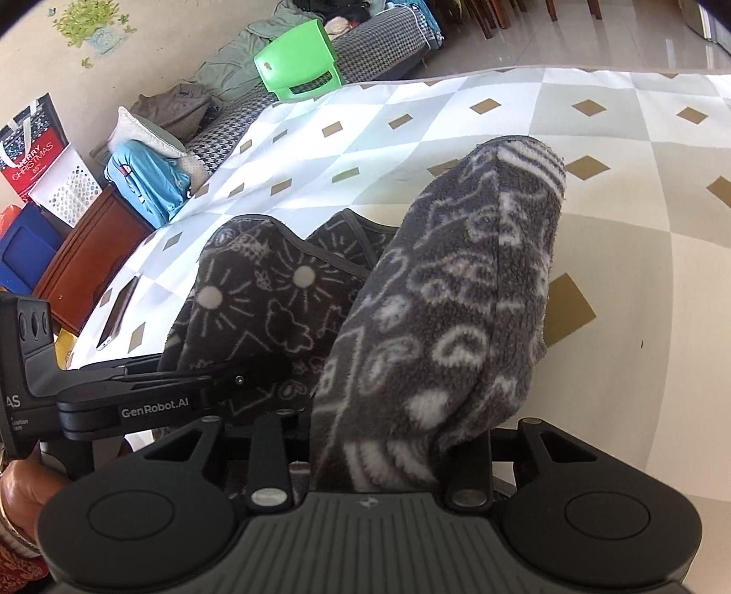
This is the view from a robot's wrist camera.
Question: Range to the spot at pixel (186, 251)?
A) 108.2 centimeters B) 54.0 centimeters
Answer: B)

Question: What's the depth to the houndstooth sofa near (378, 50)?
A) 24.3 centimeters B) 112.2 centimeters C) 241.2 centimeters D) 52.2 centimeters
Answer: B)

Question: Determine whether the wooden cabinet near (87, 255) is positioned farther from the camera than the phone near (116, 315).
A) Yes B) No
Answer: A)

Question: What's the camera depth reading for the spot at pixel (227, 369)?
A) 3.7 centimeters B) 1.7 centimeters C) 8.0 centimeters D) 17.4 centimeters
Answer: D)

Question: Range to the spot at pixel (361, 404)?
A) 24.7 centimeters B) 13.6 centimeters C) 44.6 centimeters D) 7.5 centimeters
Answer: D)

